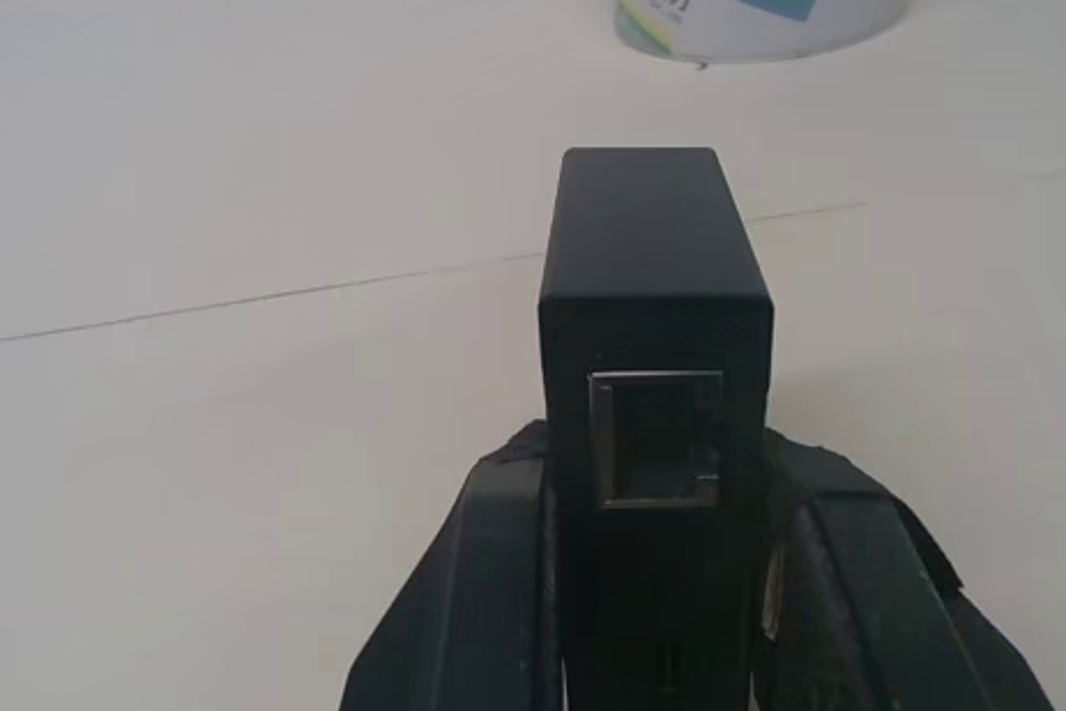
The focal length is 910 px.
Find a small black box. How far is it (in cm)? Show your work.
Position in the image: (648, 410)
Endpoints: (551, 457), (760, 457)
Size in pixels = 760 - 551 = 209 px
Physical size ~ 1.9 cm
Depth = focal length * physical size / size in pixels = 910 * 1.9 / 209 = 8.3 cm
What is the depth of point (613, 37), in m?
0.300
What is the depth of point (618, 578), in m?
0.085
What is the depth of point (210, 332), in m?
0.200
